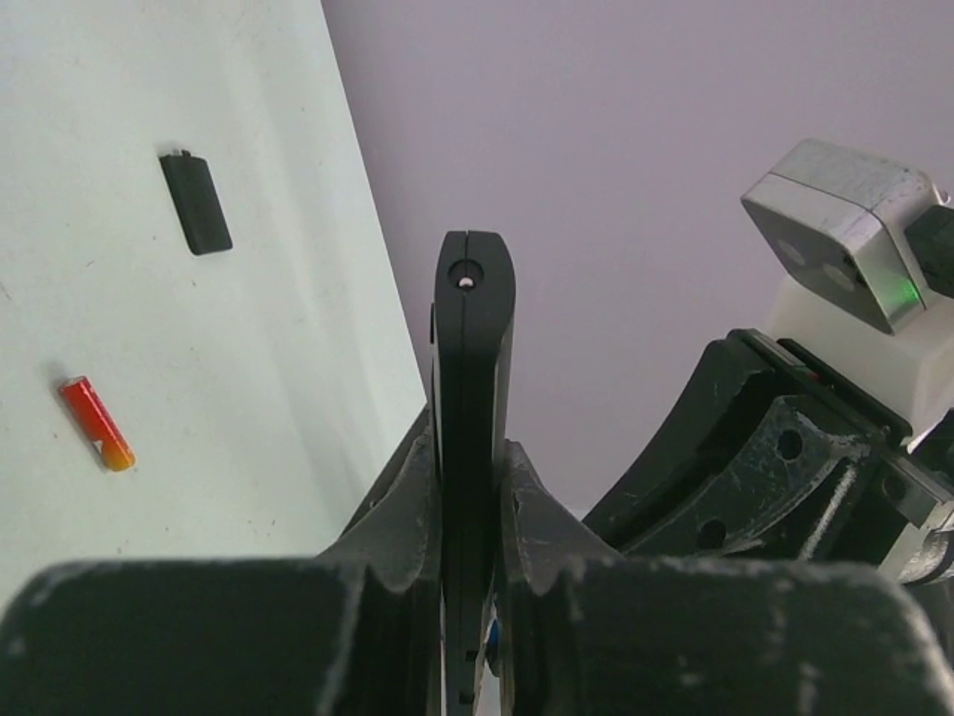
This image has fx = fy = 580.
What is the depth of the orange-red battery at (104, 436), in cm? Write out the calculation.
Actual size ≈ 4.3 cm
Edge pixels: (70, 381), (124, 468)
Size in pixels = √((124 − 70)² + (468 − 381)²) = 102 px
Distance = focal length × actual size ÷ size in pixels = 580 × 4.3 ÷ 102 = 24.5 cm
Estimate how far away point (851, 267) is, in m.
0.139
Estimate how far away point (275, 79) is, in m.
0.484
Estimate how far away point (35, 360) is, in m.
0.226
